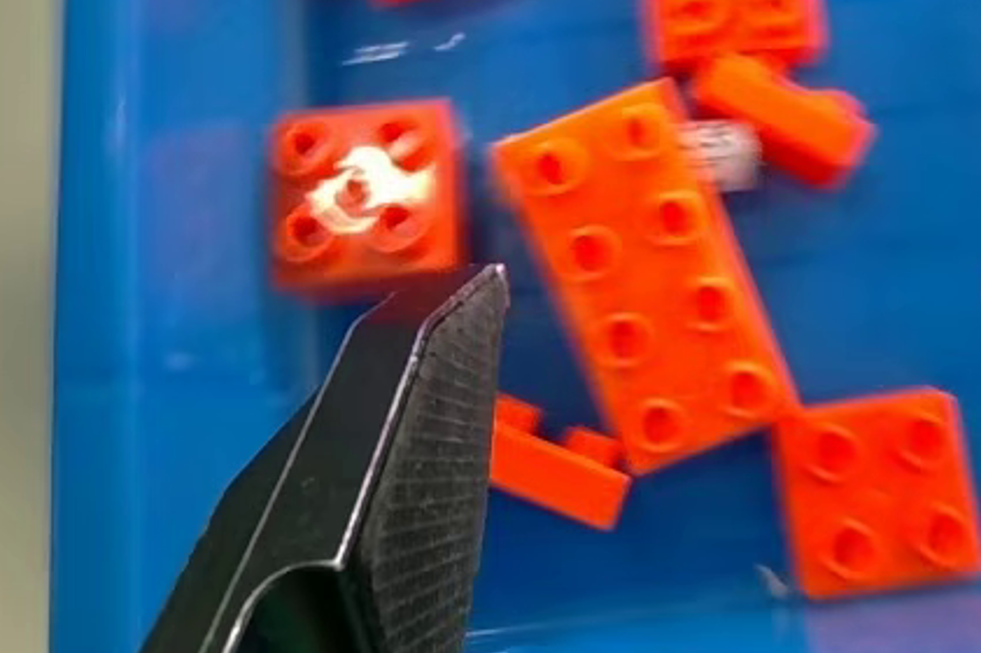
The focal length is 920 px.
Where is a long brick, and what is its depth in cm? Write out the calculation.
Pixel: (639, 271)
Endpoints: (576, 112), (715, 446)
Size in the image = √((715 - 576)² + (446 - 112)²) = 362 px
Physical size ≈ 5.9 cm
Depth = focal length × physical size / size in the image = 920 × 5.9 / 362 = 15.0 cm
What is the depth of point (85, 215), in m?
0.111
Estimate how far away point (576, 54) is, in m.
0.179
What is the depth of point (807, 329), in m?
0.166
